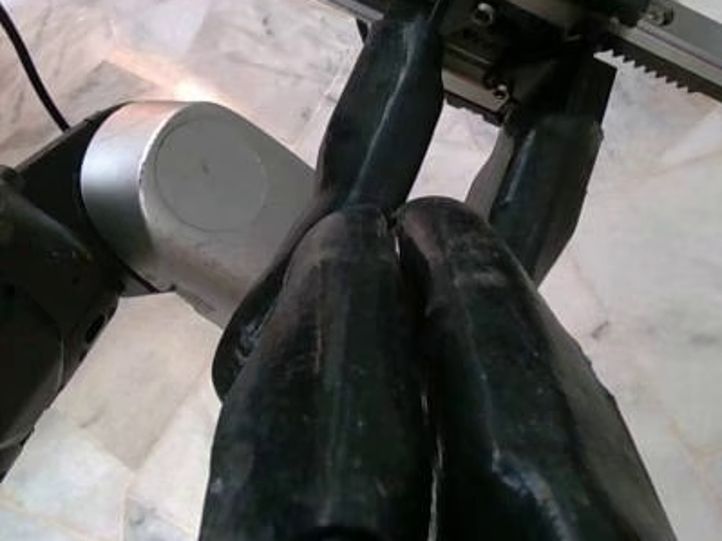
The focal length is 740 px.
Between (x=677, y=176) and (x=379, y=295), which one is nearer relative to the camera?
(x=379, y=295)

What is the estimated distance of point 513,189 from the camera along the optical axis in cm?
14.4

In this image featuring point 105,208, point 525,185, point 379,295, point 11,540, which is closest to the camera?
point 379,295

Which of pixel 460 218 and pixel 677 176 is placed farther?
pixel 677 176

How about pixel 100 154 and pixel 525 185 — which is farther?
pixel 100 154

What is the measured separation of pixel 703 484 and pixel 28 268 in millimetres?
811

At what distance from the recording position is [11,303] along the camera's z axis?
0.260m

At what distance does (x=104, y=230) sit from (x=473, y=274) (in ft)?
0.856

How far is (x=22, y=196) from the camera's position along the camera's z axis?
0.290m

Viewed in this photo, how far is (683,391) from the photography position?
0.898m

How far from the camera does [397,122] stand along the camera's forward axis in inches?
5.09

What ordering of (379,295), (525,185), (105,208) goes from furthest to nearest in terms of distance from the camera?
(105,208)
(525,185)
(379,295)

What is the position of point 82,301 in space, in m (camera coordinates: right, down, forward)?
(-0.109, 0.012, 0.289)

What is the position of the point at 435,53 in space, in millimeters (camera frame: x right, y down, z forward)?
(14, -41, 134)

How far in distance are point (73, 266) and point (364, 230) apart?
23.3cm

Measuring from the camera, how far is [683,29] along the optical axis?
0.141 m

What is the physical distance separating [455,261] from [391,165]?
0.184ft

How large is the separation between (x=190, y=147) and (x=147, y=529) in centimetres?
73.9

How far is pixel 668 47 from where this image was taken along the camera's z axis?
14.2cm

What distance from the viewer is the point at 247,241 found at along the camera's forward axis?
307 millimetres

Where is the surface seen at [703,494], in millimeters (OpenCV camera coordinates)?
(389, 254, 838)

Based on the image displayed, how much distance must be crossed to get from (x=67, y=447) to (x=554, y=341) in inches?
40.85

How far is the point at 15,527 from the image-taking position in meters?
0.949
